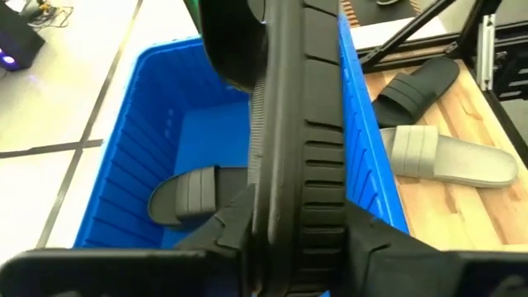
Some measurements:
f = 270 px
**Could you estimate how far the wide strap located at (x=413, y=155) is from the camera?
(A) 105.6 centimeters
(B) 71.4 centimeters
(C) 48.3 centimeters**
C

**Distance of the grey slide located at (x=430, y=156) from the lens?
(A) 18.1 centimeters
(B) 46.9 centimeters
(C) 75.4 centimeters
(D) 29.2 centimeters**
B

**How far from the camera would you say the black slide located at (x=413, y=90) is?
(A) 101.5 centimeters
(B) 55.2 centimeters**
B

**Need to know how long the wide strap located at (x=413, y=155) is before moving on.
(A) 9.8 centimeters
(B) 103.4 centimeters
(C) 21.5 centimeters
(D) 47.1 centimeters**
A

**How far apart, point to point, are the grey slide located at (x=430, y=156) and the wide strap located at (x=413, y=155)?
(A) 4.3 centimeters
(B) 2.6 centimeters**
B

